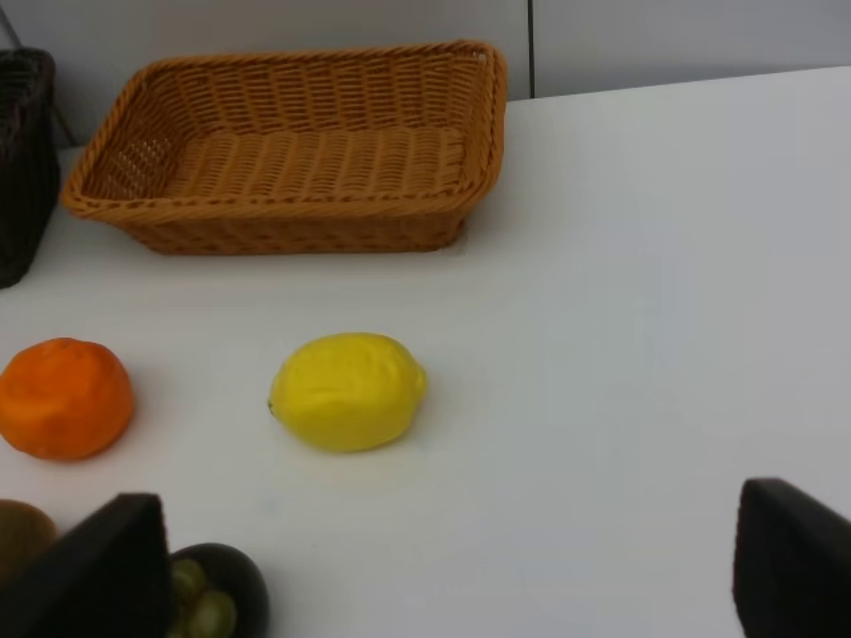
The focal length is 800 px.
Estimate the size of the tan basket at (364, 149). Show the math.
Real size: about 29.1 cm
Edges: (84, 153), (502, 144)
Apparent size = sqrt((502 - 84)^2 + (153 - 144)^2) = 418 px
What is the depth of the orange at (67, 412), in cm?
45.2
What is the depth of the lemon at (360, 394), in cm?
43.7
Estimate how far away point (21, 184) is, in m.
0.577
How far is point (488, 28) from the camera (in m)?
0.677
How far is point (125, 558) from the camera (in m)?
0.105
